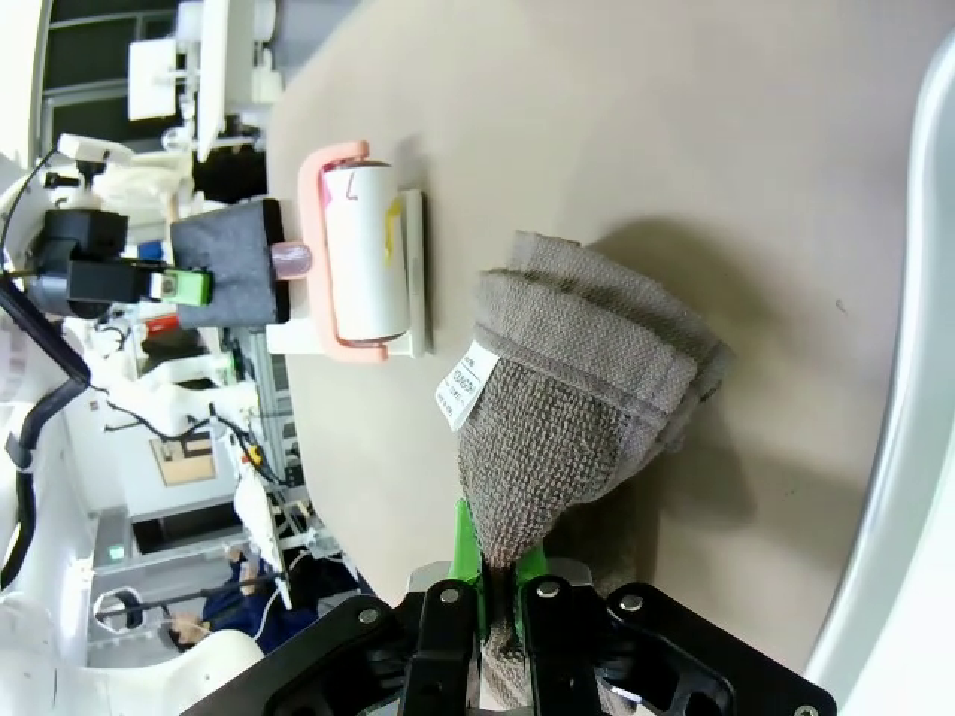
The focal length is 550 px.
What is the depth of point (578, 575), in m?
0.110
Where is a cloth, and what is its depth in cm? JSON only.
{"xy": [594, 388], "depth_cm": 11.9}
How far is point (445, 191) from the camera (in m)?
0.304
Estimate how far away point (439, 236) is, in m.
0.318
